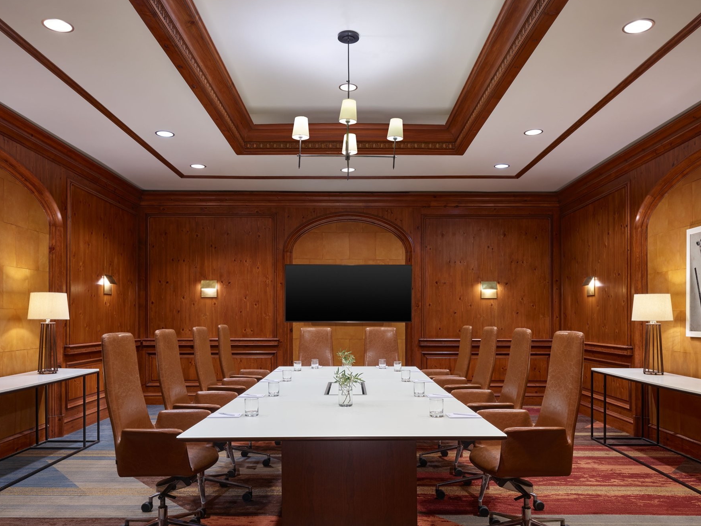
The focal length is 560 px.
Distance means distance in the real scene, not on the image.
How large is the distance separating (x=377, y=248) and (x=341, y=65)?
576cm

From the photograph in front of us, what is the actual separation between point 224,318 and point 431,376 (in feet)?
11.9

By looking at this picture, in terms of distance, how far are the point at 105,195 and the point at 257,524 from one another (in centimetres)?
507

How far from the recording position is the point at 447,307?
830 centimetres

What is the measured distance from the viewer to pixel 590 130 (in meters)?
5.46

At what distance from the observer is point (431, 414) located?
292 cm

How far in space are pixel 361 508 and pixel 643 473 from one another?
285cm

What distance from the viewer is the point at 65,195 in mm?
6090

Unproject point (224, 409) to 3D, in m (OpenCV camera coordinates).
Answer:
(-0.70, 0.81, 3.11)

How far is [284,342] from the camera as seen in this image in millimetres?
8250

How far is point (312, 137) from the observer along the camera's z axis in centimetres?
585

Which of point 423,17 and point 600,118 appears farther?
point 600,118

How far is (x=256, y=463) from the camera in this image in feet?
16.3

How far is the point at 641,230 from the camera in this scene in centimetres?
598

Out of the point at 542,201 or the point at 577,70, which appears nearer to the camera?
the point at 577,70

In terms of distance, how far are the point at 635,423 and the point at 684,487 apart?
1725 millimetres

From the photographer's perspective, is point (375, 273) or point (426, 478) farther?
point (375, 273)

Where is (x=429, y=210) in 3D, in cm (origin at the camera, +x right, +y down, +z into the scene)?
(117, -77, 836)

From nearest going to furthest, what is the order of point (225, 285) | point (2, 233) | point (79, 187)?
1. point (2, 233)
2. point (79, 187)
3. point (225, 285)

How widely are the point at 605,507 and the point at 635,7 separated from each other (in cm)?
314

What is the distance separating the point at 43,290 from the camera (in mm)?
5747

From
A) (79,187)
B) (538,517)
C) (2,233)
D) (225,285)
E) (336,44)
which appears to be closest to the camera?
(538,517)

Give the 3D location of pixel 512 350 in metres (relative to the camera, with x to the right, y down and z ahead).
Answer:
(1.25, 0.68, 4.38)
